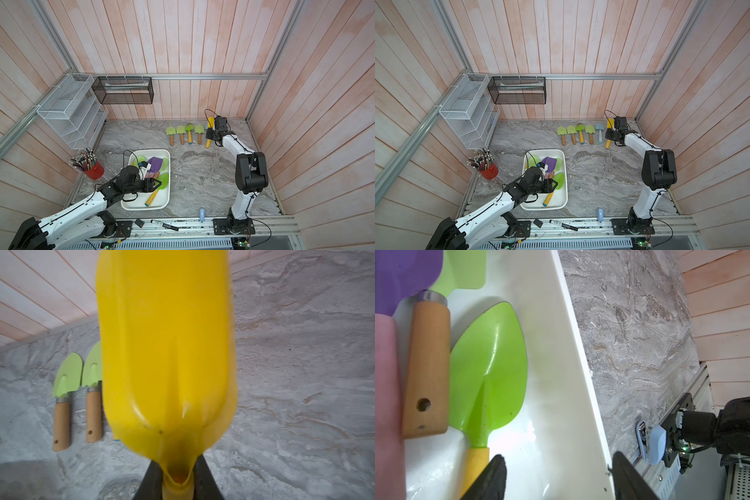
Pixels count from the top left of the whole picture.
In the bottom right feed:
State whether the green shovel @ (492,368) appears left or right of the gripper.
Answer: Pretty sure it's left.
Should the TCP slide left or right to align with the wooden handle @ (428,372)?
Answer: Left for the wooden handle @ (428,372).
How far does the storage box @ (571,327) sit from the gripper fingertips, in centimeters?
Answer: It's 8.0 cm.
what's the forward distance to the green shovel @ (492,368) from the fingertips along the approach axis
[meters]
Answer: The green shovel @ (492,368): 0.073 m.
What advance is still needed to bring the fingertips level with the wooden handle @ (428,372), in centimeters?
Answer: About 3.4 cm.
